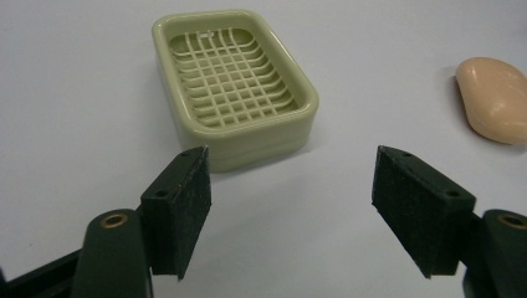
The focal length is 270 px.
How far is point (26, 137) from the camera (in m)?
0.16
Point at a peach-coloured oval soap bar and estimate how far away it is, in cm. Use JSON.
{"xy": [492, 83], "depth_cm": 20.7}
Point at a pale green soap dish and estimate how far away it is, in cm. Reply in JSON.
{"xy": [242, 93], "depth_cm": 18.3}
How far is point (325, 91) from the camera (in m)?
0.22
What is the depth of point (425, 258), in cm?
7.4
